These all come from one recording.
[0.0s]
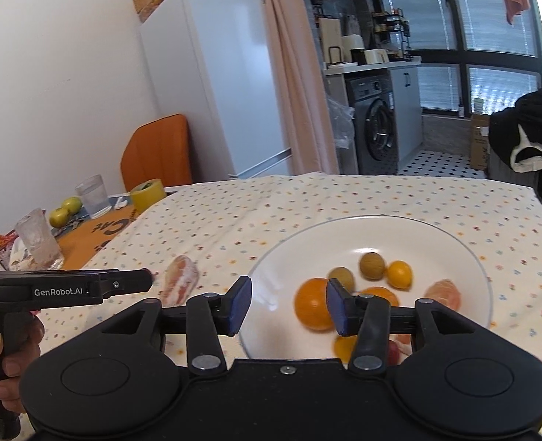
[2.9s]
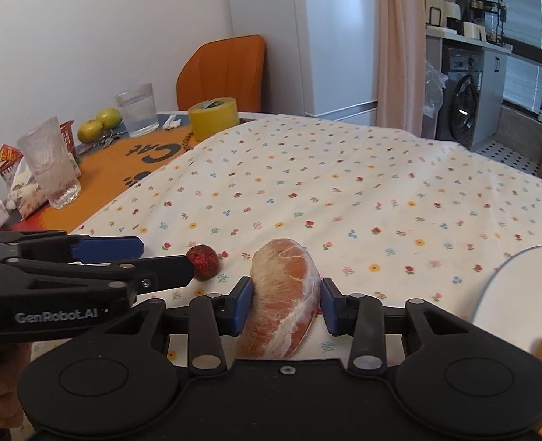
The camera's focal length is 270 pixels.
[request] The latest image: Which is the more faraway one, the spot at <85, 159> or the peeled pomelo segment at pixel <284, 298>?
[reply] The spot at <85, 159>
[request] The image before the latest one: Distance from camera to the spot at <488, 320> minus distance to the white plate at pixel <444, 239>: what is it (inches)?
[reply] -3.4 in
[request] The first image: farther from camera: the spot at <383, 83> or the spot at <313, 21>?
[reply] The spot at <383, 83>
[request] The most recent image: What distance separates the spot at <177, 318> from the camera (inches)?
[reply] 3.5 in
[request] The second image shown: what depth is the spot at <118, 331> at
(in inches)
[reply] 3.0 in
